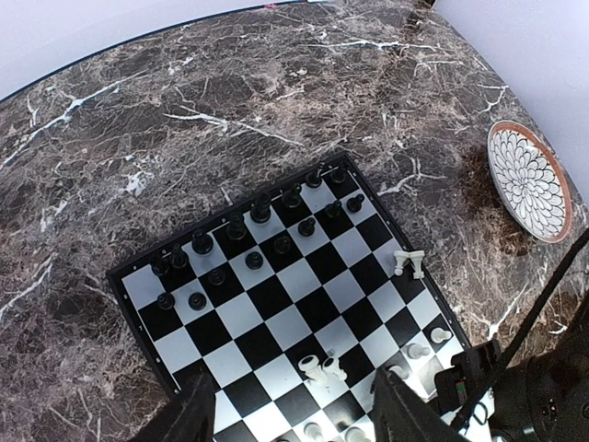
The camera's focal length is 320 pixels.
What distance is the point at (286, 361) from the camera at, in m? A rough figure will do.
0.26 metres

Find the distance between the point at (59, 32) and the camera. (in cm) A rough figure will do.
32 centimetres

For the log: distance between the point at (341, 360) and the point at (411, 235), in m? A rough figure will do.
0.16 metres

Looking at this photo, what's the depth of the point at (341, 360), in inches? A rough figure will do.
10 inches

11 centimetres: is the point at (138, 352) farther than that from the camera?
Yes

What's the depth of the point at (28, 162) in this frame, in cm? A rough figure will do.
29 centimetres

